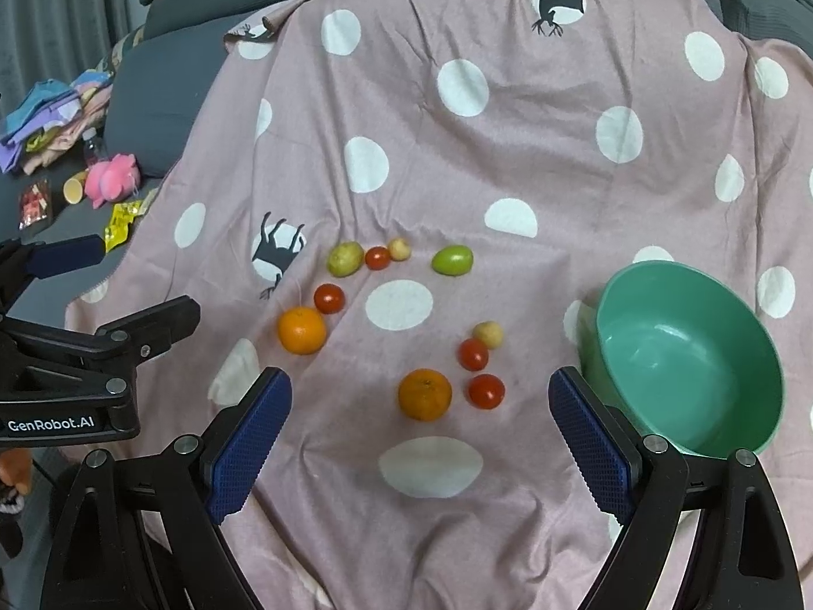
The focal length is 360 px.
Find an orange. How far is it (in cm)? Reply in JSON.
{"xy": [425, 393], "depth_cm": 25.2}
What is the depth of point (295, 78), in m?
0.415
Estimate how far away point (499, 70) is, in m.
0.365
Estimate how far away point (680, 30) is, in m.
0.285
